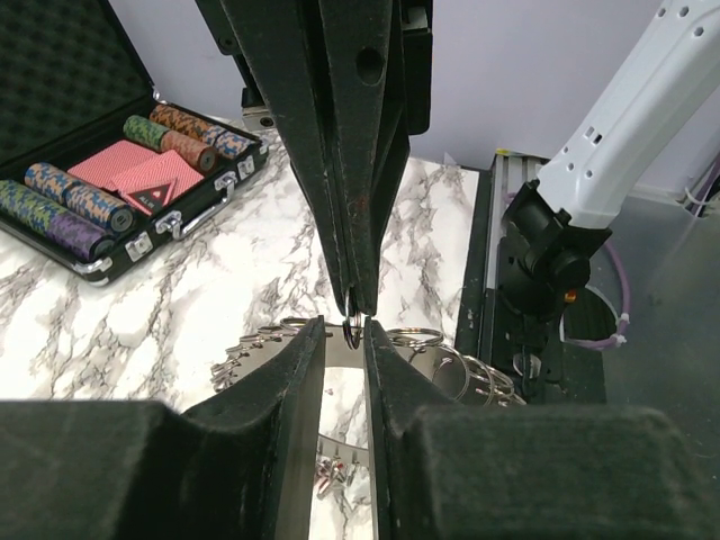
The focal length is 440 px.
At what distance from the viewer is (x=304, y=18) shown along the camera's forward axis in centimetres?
11.4

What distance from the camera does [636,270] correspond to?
0.554 m

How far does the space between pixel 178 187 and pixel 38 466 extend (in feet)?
1.896

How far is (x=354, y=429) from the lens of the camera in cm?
39.4

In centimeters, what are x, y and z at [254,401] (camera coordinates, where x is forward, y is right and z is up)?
(8.0, -2.0, -2.3)

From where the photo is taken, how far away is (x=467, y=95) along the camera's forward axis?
65.0 cm

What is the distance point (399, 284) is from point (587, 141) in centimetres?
24.2

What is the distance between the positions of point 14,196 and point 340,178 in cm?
53.0

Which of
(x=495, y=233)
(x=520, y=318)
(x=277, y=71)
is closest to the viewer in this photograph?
(x=277, y=71)

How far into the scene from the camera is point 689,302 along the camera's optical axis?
0.525m

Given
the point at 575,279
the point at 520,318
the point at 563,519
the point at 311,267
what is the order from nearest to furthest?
1. the point at 563,519
2. the point at 575,279
3. the point at 520,318
4. the point at 311,267

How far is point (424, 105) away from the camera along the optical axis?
17.3 centimetres

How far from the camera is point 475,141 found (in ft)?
2.305

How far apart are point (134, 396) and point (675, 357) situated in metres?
0.550

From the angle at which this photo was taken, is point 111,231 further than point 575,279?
Yes

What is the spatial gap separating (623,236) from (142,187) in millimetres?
636

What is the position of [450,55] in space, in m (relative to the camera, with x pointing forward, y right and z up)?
(0.615, 0.123, 0.308)

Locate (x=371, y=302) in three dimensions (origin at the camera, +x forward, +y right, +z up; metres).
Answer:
(0.153, 0.003, -0.009)

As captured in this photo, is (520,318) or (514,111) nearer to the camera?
(520,318)

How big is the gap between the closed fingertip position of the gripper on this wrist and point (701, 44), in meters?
0.307

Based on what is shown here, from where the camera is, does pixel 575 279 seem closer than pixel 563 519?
No

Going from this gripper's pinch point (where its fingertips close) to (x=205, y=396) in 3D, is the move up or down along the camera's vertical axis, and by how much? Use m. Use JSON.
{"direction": "down", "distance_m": 0.093}

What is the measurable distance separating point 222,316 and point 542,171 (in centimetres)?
34.7

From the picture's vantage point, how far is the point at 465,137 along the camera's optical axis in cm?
70.1

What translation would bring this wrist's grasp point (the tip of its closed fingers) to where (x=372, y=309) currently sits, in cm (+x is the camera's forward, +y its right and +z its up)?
(0.6, 1.0, 0.7)

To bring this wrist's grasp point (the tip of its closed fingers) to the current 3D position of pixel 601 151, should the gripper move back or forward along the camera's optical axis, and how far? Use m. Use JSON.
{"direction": "forward", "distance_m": 0.193}

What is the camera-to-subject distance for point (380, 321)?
475 millimetres
